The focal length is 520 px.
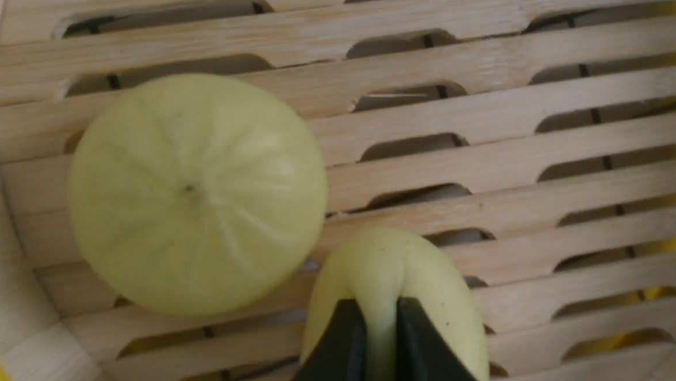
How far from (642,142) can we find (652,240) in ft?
0.091

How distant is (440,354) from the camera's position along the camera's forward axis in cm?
8.9

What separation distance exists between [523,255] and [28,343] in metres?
0.125

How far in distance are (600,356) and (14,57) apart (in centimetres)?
17.3

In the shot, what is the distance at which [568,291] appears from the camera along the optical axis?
0.145 m

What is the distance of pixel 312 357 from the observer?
89 mm

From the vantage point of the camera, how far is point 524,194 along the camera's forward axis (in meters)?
0.144

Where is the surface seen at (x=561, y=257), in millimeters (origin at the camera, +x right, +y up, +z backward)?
(63, -19, -144)

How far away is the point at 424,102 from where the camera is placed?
14.1 centimetres

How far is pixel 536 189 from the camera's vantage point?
14.4cm

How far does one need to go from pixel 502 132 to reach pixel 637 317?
0.218 feet

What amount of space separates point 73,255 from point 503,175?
4.47 inches

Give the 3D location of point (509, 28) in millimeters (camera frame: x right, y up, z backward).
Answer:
(46, 44, -142)

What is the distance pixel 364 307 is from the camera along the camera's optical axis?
106 millimetres

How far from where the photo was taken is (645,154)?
0.490 feet

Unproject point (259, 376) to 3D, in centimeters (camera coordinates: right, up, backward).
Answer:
(-2.1, -5.0, -14.1)

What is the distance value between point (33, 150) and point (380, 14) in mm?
94

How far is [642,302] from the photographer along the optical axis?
0.147 m

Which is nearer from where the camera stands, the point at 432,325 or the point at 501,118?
the point at 432,325
